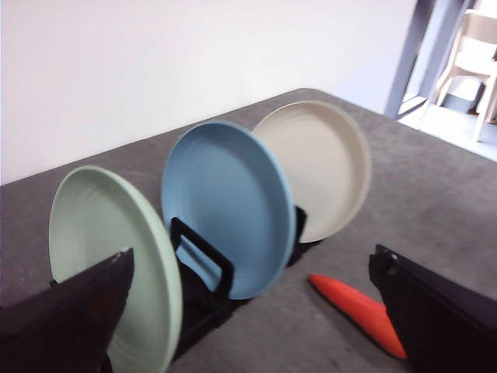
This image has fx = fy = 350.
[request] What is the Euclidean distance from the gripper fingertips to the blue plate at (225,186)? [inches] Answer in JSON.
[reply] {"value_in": 11.6}
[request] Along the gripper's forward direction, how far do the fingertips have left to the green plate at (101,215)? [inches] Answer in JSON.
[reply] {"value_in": 7.9}
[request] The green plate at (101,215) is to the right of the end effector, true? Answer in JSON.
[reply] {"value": false}
